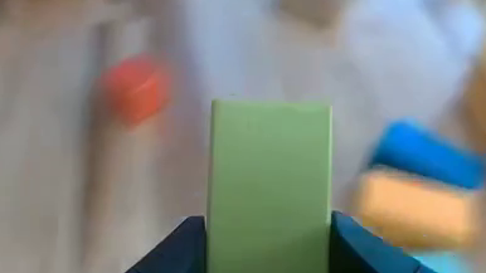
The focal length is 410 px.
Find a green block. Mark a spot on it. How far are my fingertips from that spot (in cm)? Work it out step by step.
Where the fingertips would meet: pixel (269, 231), depth ≈ 10.9 cm
Green block: pixel (270, 136), depth ≈ 9.5 cm
Forward = object depth - fingertip depth = 9.5 - 10.9 = -1.4 cm
Right of the fingertips ≈ -0.1 cm
Down from the fingertips ≈ -2.4 cm
Straight-line distance = √(forward² + right² + down²) = √((-1.4)² + (-0.1)² + (-2.4)²) = 2.8 cm
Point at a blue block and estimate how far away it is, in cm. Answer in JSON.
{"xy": [413, 152], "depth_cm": 24.6}
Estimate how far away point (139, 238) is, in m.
0.231
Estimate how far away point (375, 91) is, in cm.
32.1
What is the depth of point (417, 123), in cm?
30.4
